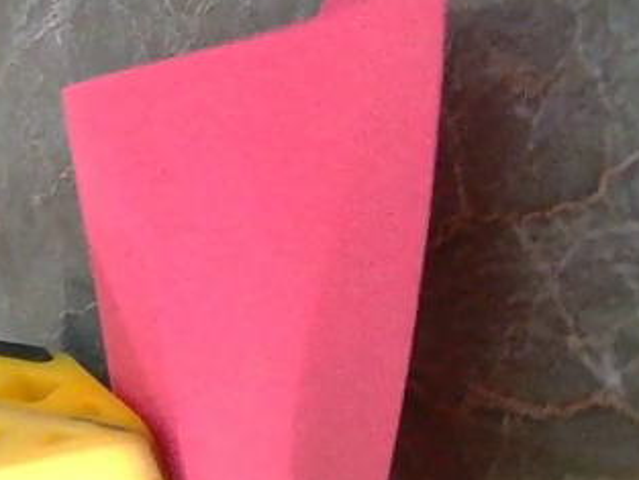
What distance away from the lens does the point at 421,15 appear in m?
0.085

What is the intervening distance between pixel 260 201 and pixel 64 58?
0.226 ft

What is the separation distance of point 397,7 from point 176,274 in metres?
0.055

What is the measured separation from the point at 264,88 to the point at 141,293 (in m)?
0.044

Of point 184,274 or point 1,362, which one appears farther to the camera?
point 1,362

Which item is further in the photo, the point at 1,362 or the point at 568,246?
the point at 1,362

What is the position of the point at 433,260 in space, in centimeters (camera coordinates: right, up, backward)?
(1.3, -0.2, -9.0)

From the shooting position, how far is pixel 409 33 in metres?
0.087

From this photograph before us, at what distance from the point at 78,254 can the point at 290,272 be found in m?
0.072

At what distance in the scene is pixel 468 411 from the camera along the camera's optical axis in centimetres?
8.9

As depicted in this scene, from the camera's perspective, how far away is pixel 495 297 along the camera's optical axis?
0.085m

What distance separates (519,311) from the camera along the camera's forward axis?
0.083 m

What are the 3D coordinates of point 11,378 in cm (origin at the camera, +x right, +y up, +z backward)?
(-5.6, -2.5, -14.1)

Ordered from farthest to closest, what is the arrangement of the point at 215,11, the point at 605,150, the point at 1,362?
the point at 1,362
the point at 215,11
the point at 605,150

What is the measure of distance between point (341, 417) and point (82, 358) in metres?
0.084

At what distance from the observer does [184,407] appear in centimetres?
12.3

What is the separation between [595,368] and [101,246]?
0.292 ft

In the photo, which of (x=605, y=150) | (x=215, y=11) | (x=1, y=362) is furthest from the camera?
(x=1, y=362)

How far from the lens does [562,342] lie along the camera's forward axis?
80 millimetres

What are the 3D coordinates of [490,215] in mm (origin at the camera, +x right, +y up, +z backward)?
(17, 2, -84)

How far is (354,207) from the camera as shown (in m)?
0.094

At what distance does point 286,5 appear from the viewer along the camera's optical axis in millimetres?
103

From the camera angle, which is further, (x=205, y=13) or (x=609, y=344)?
(x=205, y=13)
